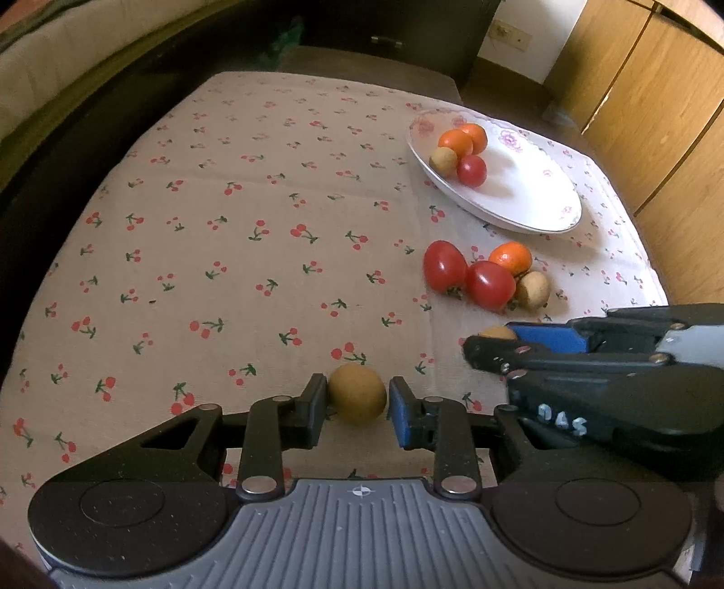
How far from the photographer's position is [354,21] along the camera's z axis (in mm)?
732

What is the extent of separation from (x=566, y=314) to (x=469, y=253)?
98mm

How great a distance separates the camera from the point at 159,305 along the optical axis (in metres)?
0.175

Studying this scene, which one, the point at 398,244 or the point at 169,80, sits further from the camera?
the point at 169,80

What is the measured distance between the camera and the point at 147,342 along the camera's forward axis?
163 mm

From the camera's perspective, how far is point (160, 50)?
0.815 feet

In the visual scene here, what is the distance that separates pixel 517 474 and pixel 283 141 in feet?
0.999

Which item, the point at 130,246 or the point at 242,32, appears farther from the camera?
the point at 242,32

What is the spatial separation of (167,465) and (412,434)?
0.073 metres

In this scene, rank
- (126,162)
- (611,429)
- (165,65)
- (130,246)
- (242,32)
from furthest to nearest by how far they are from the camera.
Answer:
(242,32) > (165,65) > (126,162) > (130,246) > (611,429)

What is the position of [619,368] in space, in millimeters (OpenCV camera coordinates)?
(93, 23, 94)

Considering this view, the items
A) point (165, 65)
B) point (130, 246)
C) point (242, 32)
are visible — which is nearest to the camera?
point (130, 246)

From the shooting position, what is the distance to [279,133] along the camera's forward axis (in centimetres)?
28.3

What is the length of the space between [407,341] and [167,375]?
0.456ft

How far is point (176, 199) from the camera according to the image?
216 mm

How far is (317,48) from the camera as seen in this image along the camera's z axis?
17.64 inches

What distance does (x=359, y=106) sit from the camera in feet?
1.127

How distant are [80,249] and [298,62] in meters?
0.407

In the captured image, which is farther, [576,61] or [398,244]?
[576,61]

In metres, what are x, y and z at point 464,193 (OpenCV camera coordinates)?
(0.092, -0.100, 0.280)

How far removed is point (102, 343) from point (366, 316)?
16.2 cm

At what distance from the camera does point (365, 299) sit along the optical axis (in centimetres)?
21.0

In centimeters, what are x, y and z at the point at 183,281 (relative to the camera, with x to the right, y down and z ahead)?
(-10.9, -1.5, 18.7)
